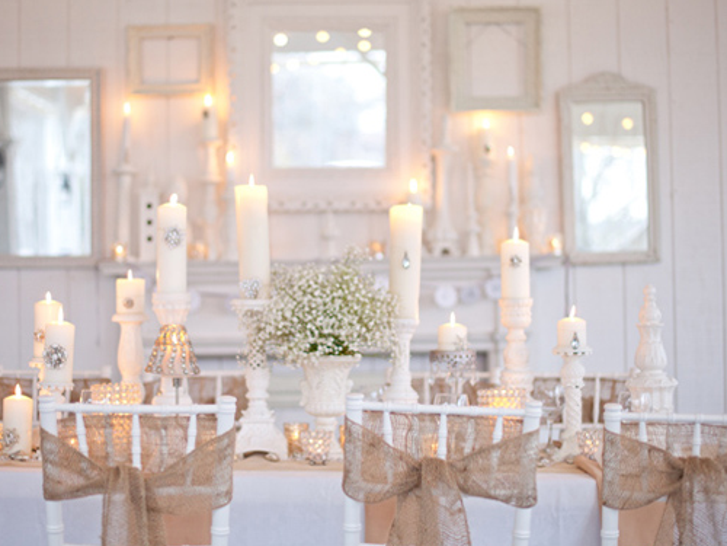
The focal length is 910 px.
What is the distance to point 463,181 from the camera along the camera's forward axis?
382cm

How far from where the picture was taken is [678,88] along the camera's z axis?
12.6 feet

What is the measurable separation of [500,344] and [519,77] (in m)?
1.10

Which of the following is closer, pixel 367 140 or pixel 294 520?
pixel 294 520

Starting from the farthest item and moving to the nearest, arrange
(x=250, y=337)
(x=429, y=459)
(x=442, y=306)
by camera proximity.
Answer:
1. (x=442, y=306)
2. (x=250, y=337)
3. (x=429, y=459)

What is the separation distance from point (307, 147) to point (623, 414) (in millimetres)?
2294

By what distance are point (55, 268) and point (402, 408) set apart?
8.10 feet

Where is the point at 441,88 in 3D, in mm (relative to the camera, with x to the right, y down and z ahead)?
(323, -767, 3790)

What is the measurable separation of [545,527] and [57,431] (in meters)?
0.96

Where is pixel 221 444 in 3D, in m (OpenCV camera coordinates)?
(-0.25, 0.31, 1.63)

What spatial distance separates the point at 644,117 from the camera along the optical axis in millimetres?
3823

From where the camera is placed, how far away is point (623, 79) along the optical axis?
381 centimetres

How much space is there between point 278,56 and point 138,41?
58cm

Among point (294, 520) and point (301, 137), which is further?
point (301, 137)

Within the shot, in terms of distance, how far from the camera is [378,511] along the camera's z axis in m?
1.81

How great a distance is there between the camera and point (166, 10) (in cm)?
375

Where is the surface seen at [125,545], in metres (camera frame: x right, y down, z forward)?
(-0.42, 0.48, 1.60)

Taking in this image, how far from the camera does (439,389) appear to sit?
2236mm

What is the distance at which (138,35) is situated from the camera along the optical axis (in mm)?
3721

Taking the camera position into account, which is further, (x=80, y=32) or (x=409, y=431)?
(x=80, y=32)

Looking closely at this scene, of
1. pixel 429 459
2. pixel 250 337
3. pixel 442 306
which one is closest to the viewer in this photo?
pixel 429 459

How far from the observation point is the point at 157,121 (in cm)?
376

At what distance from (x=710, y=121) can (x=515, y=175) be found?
867mm
